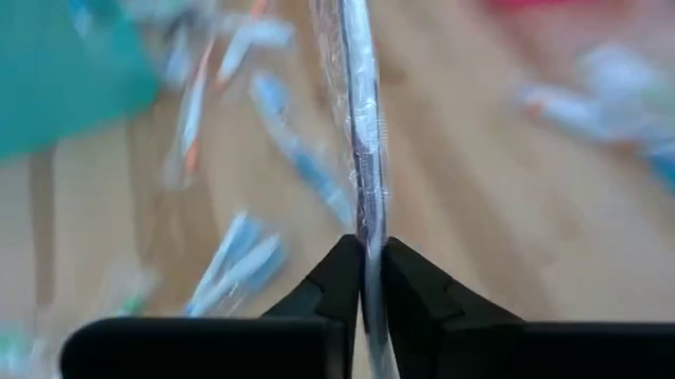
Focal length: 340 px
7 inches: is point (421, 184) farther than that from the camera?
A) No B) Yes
B
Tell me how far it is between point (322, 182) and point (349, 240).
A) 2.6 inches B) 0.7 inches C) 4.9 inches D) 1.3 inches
C
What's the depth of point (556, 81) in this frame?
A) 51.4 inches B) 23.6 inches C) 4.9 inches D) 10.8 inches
D
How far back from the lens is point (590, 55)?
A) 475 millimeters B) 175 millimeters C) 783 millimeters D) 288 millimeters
D
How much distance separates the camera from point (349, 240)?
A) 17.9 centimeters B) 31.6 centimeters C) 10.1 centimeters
C
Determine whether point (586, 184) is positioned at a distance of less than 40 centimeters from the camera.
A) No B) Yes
B
